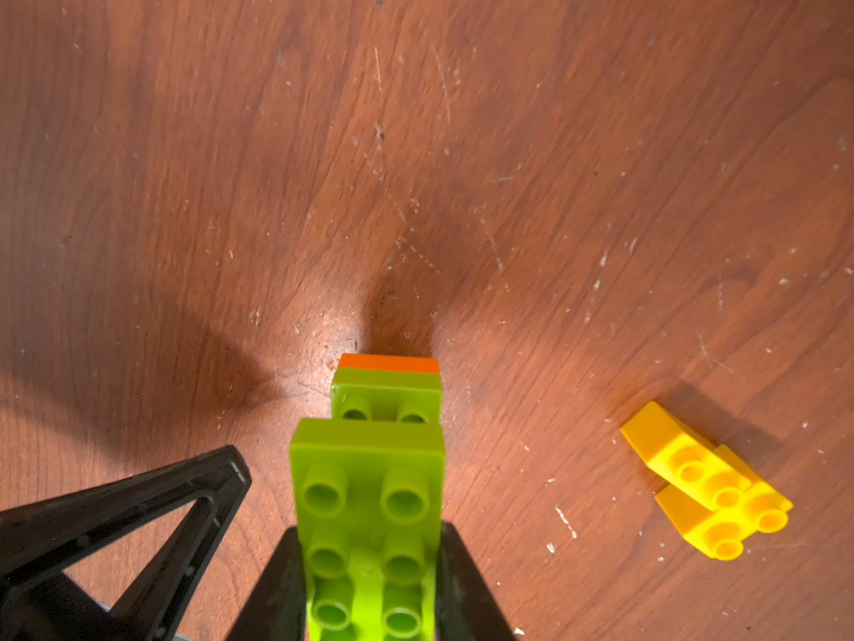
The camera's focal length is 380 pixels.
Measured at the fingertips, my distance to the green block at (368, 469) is 3.1 centimeters.
